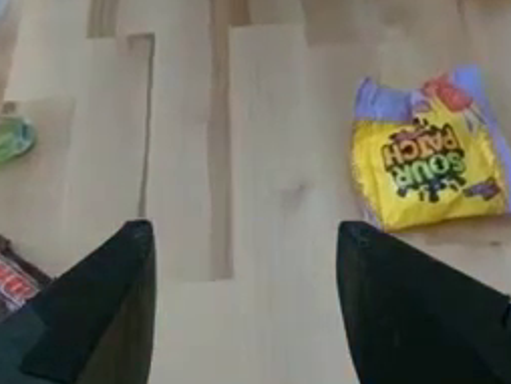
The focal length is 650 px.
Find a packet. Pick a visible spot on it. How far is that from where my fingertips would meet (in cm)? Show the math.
Where the fingertips would meet: pixel (249, 248), depth ≈ 11.0 cm
Packet: pixel (435, 167), depth ≈ 29.7 cm
Ahead = object depth - fingertip depth = 29.7 - 11.0 = 18.7 cm
Right of the fingertips ≈ 10.3 cm
Down from the fingertips ≈ -0.4 cm
Distance = √(ahead² + right² + down²) = √(18.7² + 10.3² + (-0.4)²) = 21.4 cm
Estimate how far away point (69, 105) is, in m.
0.369
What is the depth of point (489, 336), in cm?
6.7
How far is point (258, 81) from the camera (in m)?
0.360
